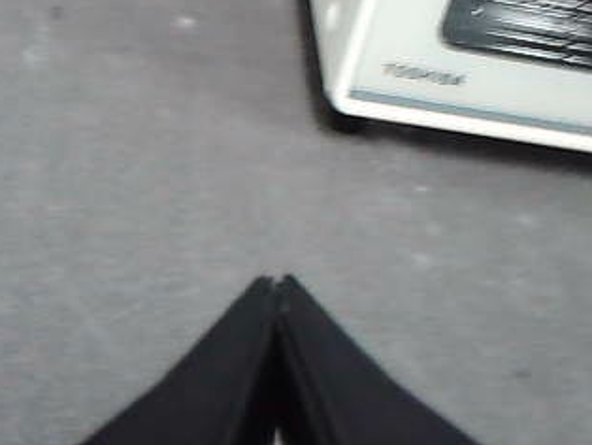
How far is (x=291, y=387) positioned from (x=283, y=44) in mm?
434

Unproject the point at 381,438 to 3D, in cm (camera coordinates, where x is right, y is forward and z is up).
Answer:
(0.8, 8.6, -2.1)

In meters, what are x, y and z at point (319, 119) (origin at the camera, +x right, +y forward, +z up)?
(0.013, 0.466, 0.056)

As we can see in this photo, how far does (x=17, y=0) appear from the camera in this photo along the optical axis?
0.487 m

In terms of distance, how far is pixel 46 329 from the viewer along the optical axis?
31.6 cm

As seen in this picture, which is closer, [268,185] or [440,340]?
[440,340]

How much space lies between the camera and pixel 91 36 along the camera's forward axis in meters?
0.476

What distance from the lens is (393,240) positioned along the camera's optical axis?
0.403 metres

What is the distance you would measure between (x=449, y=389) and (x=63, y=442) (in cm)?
14.6

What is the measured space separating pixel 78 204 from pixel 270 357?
27.5 cm

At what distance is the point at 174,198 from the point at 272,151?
67 mm

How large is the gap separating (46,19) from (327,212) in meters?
0.205

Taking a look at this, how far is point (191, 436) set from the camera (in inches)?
3.42

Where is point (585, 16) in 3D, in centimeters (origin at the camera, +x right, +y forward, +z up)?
(14.0, 41.0, 10.0)

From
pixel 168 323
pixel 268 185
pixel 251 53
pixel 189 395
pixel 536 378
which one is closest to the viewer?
pixel 189 395

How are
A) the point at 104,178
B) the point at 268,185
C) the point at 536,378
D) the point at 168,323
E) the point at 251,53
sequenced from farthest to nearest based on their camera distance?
the point at 251,53 → the point at 268,185 → the point at 104,178 → the point at 536,378 → the point at 168,323

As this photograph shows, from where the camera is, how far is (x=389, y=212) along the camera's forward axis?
0.419 meters

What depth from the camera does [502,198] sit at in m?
0.449

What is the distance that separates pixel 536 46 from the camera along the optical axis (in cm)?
41.7

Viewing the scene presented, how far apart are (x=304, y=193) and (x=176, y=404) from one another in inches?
12.70

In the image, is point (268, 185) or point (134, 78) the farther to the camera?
point (134, 78)

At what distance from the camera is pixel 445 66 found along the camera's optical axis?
0.420 metres

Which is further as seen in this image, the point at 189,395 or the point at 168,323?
the point at 168,323
